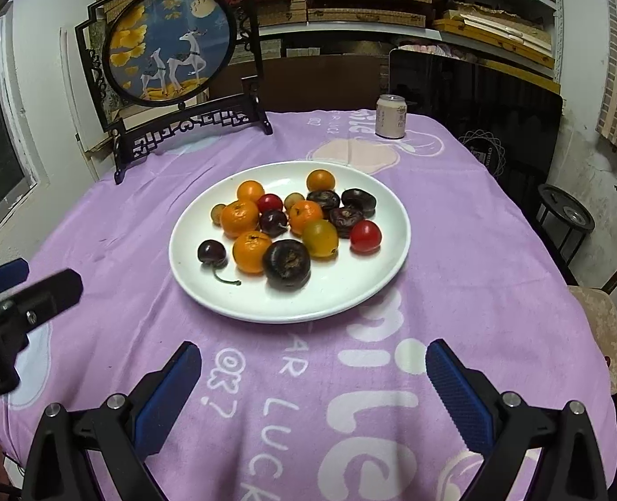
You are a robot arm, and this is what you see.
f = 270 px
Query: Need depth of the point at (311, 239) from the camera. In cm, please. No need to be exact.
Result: 26 cm
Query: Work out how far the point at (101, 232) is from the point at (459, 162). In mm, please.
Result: 631 mm
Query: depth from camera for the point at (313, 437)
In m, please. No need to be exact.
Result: 0.16 m
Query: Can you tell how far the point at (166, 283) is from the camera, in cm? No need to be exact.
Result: 26 cm
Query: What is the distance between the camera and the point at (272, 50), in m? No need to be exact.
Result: 1.03 m
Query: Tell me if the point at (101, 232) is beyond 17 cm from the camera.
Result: yep
